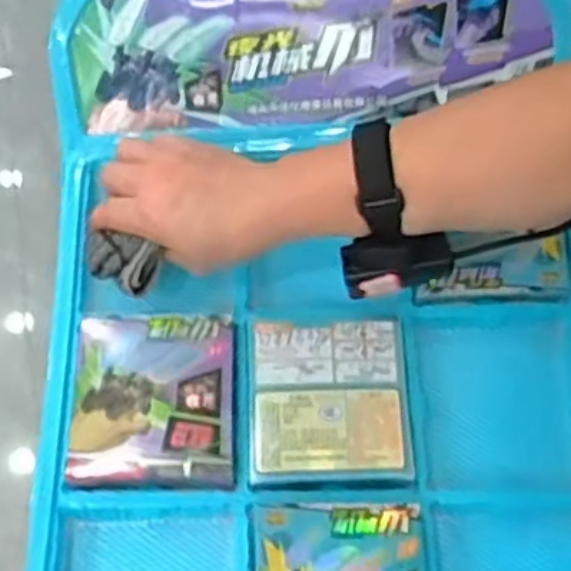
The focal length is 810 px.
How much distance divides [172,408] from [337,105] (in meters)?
0.258

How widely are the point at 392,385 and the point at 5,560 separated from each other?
125.8 centimetres

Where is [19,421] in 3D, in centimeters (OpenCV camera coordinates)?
(-55.5, 28.4, 170.0)

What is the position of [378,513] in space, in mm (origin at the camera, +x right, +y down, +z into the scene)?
(58, 141, 500)

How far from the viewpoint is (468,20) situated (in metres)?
0.589

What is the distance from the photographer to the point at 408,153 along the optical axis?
46.1 centimetres

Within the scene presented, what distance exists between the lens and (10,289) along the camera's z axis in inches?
70.72

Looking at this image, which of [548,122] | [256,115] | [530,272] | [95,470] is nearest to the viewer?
[548,122]

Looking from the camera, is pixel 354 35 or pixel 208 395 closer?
pixel 208 395

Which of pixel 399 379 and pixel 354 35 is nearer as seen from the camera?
pixel 399 379

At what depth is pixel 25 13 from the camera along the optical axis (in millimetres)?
2133

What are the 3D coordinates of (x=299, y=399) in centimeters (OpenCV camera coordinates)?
(0.9, 7.5, 53.1)

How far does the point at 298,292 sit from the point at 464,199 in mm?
169

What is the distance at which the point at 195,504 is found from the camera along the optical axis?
0.523 meters

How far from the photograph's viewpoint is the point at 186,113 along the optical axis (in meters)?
0.624

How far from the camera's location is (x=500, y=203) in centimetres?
46.0

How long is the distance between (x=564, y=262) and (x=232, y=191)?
23.4 centimetres

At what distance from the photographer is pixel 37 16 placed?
2.122 metres

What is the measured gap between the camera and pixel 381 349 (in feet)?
1.791

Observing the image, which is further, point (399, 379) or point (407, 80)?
point (407, 80)

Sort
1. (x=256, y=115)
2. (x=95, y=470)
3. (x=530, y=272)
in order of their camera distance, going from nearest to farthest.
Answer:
(x=95, y=470) < (x=530, y=272) < (x=256, y=115)

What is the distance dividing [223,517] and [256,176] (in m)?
0.222

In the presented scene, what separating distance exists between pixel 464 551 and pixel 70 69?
439 mm
